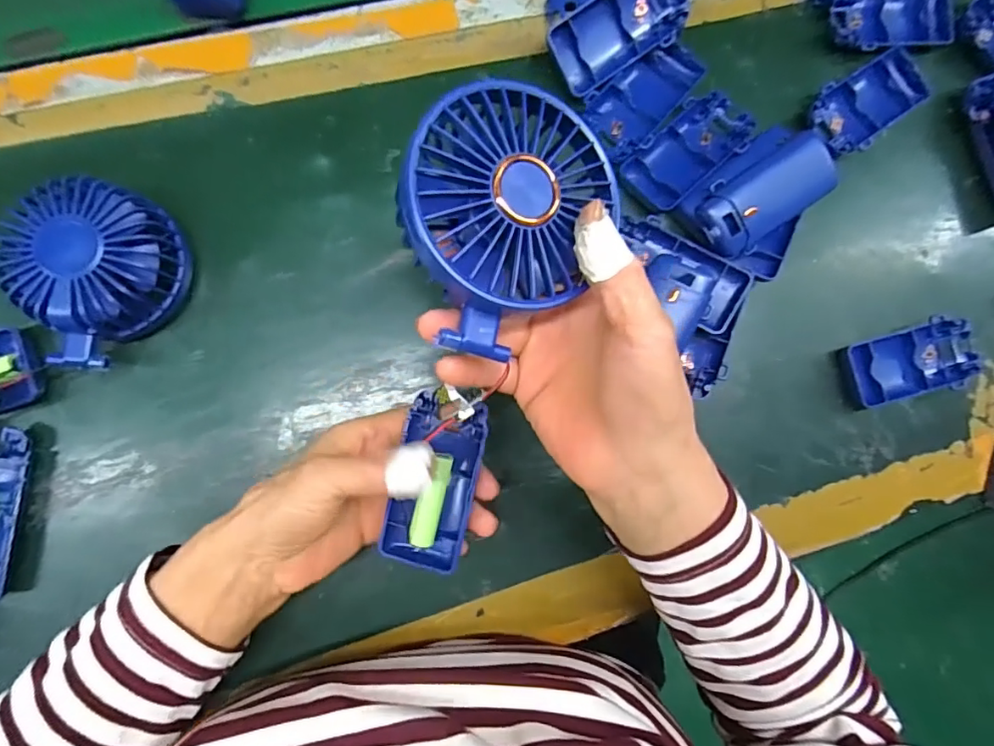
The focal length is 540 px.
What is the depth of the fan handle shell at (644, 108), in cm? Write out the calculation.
Edges: (595, 134), (694, 57)
True size ≈ 8.4 cm
Apparent size = √((694 - 595)² + (134 - 57)²) = 125 px
Distance from the camera = focal length × true size / apparent size = 540 × 8.4 / 125 = 36.3 cm
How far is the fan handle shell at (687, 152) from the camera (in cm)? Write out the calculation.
Edges: (645, 206), (747, 113)
True size ≈ 9.2 cm
Apparent size = √((747 - 645)² + (206 - 113)²) = 138 px
Distance from the camera = focal length × true size / apparent size = 540 × 9.2 / 138 = 36.0 cm
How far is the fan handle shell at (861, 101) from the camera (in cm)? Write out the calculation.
Edges: (823, 135), (914, 63)
True size ≈ 8.3 cm
Apparent size = √((914 - 823)² + (135 - 63)²) = 116 px
Distance from the camera = focal length × true size / apparent size = 540 × 8.3 / 116 = 38.6 cm
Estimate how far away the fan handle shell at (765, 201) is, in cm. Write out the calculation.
Edges: (705, 239), (828, 150)
True size ≈ 9.9 cm
Apparent size = √((828 - 705)² + (239 - 150)²) = 152 px
Distance from the camera = focal length × true size / apparent size = 540 × 9.9 / 152 = 35.2 cm
